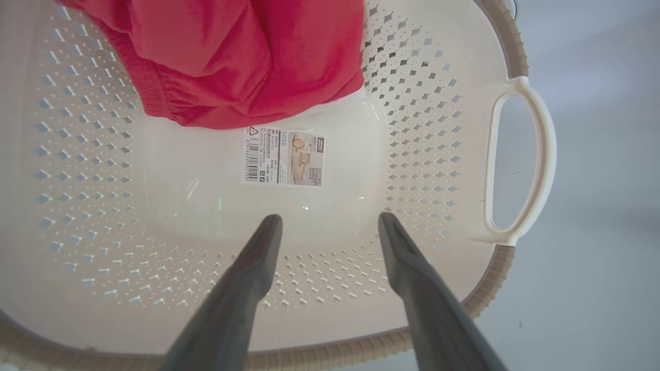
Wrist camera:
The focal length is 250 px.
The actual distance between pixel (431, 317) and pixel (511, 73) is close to 15.2 cm.
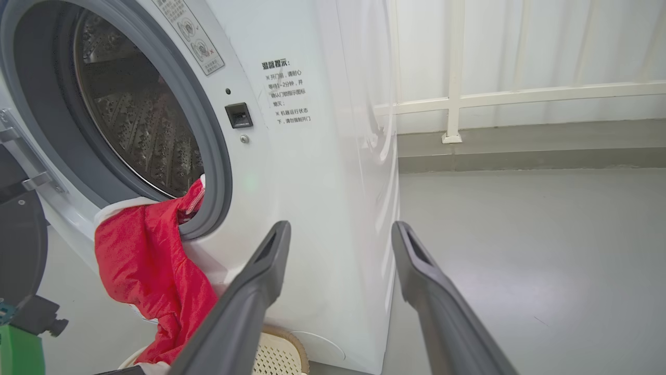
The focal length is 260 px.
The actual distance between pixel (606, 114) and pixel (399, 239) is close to 137.8 cm.
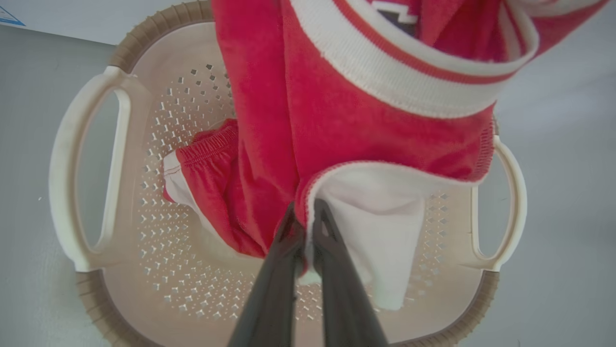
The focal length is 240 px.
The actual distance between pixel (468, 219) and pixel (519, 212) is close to 3.6 cm.
